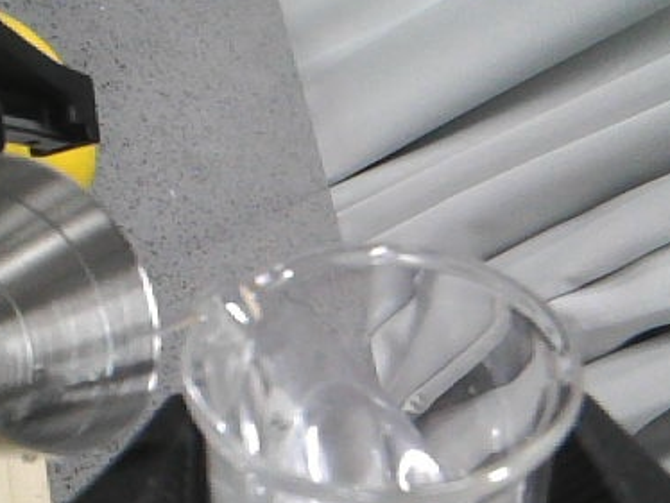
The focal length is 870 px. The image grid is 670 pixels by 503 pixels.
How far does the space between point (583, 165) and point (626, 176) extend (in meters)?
0.030

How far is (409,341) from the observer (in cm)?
13.1

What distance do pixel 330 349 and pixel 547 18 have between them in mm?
523

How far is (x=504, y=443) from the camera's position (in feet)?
0.402

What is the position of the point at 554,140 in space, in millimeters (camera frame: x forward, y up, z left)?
(580, 75, -147)

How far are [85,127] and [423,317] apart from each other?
0.130 metres

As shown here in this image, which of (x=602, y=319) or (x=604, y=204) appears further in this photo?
(x=604, y=204)

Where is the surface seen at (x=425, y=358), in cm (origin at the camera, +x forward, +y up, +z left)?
(13.2, -1.6, -1.4)

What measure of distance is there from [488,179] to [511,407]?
0.494m

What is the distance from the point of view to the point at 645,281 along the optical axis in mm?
522

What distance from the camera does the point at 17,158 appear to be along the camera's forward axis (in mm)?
134

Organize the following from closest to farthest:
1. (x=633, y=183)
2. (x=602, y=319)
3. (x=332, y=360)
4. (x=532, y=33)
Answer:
(x=332, y=360) < (x=602, y=319) < (x=633, y=183) < (x=532, y=33)

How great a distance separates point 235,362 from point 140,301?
0.033 m

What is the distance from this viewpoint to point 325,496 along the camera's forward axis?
0.098 m

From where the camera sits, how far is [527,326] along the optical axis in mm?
117

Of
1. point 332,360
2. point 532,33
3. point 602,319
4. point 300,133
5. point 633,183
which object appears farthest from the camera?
point 300,133

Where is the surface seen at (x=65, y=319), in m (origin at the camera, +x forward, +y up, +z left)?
(0.149, -0.011, 0.044)

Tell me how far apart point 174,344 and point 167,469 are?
0.355m

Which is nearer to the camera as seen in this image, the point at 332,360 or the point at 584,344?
the point at 332,360

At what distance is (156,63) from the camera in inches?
20.74

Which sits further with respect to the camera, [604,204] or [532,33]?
[532,33]

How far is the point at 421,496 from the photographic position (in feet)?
0.329

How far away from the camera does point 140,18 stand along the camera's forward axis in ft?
1.737
